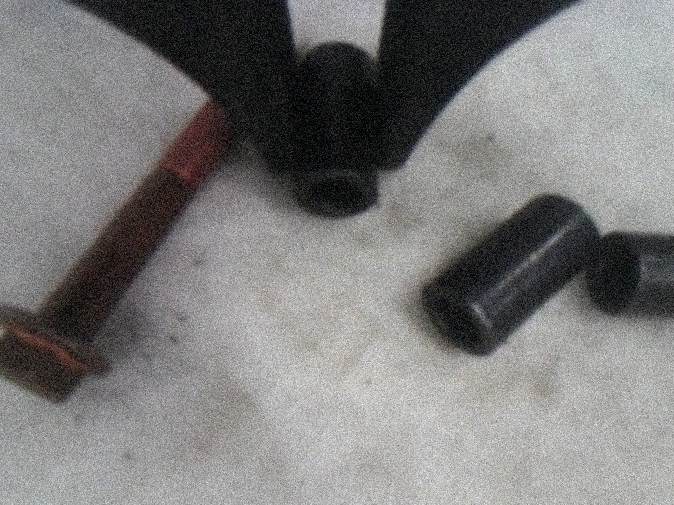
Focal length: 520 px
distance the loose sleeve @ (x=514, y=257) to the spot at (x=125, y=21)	3.0 inches
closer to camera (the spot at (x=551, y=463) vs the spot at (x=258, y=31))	The spot at (x=258, y=31)
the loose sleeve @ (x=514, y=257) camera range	3.9 inches
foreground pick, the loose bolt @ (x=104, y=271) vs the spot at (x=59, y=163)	The loose bolt @ (x=104, y=271)
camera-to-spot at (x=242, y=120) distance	3.6 inches
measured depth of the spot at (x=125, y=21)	2.5 inches
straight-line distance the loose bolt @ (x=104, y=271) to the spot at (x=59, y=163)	1.4 inches
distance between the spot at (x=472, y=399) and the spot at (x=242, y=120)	2.7 inches
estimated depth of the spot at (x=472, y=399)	4.0 inches
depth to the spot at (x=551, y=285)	4.0 inches
